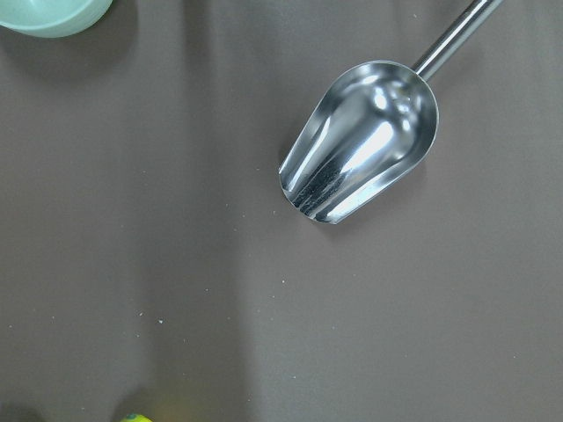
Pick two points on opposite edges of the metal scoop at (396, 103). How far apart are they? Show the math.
True size ~ 8.8 cm
Edge pixels: (347, 71), (436, 130)
Size in the image = sqrt((436 - 347)**2 + (130 - 71)**2) = 107 px
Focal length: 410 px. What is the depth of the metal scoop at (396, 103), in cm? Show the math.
Depth = focal length * true size / size in the image = 410 * 8.8 / 107 = 33.7 cm
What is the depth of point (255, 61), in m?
0.377
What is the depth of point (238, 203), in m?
0.373
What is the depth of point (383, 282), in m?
0.368
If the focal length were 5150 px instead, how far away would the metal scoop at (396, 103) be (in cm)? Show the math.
Depth = focal length * true size / size in the image = 5150 * 8.8 / 107 = 423.6 cm
